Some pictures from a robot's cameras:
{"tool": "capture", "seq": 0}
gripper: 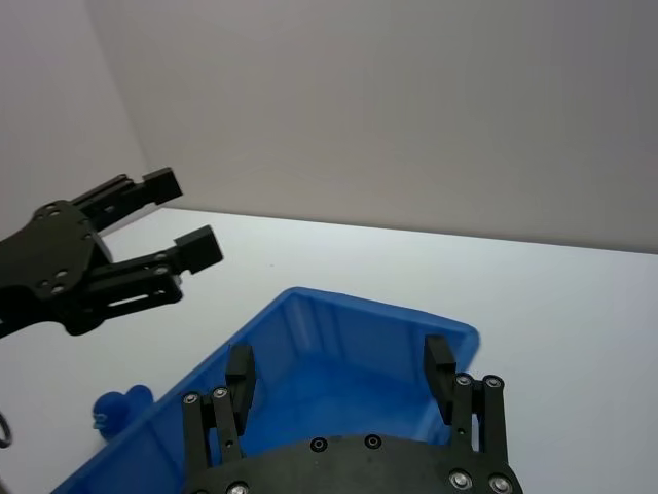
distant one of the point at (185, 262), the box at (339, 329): box at (339, 329)
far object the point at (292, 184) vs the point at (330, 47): point at (292, 184)
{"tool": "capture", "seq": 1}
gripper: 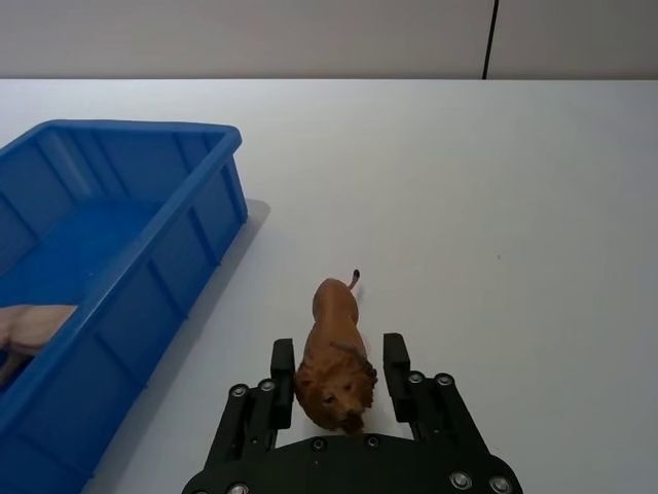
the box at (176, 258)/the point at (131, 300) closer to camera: point at (131, 300)
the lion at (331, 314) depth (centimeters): 17.4
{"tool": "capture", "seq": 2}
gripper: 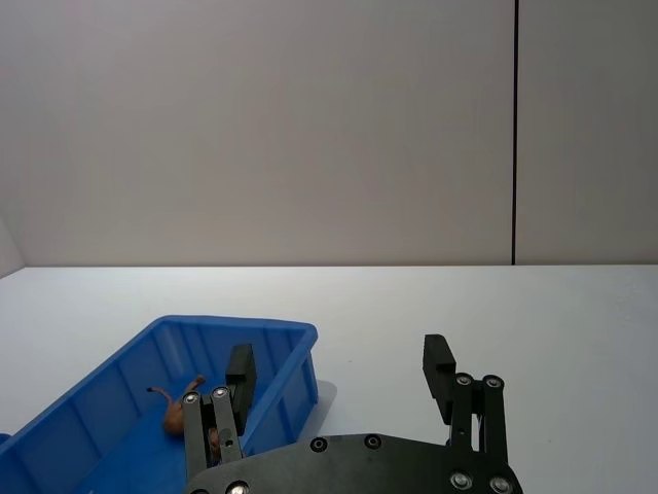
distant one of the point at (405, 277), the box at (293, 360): point at (405, 277)
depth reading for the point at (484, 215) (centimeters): 53.4
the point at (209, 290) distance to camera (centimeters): 61.4
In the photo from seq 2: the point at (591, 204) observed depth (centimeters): 48.7
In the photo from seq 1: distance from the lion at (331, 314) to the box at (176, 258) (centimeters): 11.3
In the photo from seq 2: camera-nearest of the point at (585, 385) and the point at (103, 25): point at (585, 385)
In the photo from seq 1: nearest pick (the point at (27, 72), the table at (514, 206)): table at (514, 206)
